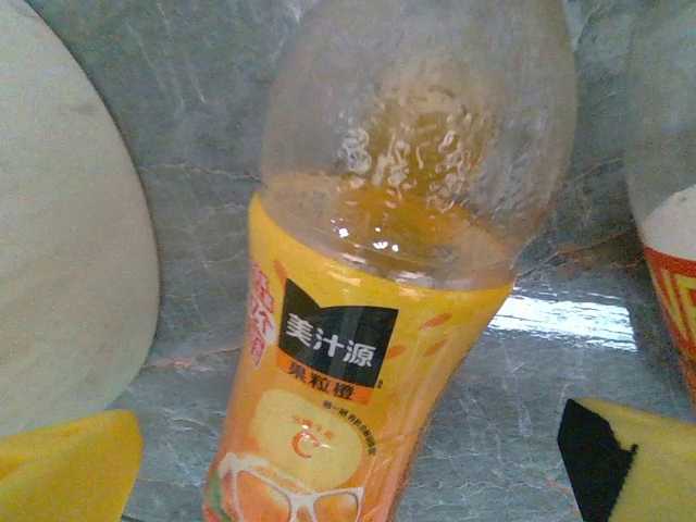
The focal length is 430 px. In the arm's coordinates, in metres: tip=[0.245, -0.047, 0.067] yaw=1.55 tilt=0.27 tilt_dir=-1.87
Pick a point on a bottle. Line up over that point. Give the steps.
Bottle: at (365, 356)
Where the gripper would land: (348, 420)
Offset right in the image ~ 0.005 m
Offset up in the image ~ 0.019 m
Image right, in the arm's axes = (cos(yaw), sin(yaw)) = (cos(1.55), sin(1.55)) = (0.021, 1.000)
Image up, in the arm's axes = (-sin(yaw), cos(yaw)) = (-1.000, 0.021)
Move = offset right * image right + offset up * image up = 0.005 * (0.021, 1.000) + 0.019 * (-1.000, 0.021) = (-0.019, 0.005) m
Goal = tip + move = (0.245, -0.047) + (-0.019, 0.005) = (0.226, -0.042) m
Distance to move = sqrt((-0.019)**2 + 0.005**2) = 0.01965 m
Already lined up (within 0.02 m)? 0.01965 < 0.02, so yes
